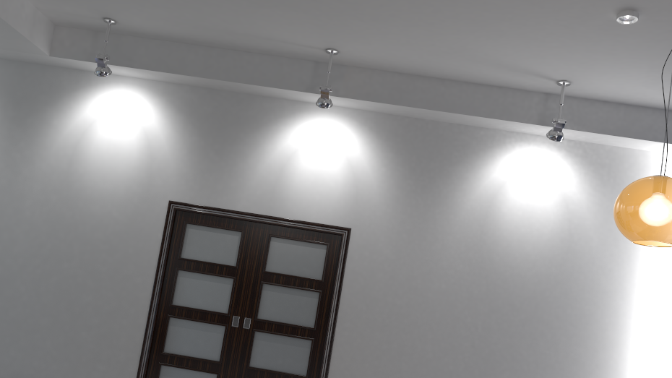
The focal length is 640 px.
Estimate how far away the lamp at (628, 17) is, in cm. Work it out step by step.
Edges: (616, 19), (638, 17)
Real size ≈ 14.6 cm
Size in the image = √((638 − 616)² + (19 − 17)²) = 22 px
Distance = focal length × real size ÷ size in the image = 640 × 14.6 ÷ 22 = 424.7 cm
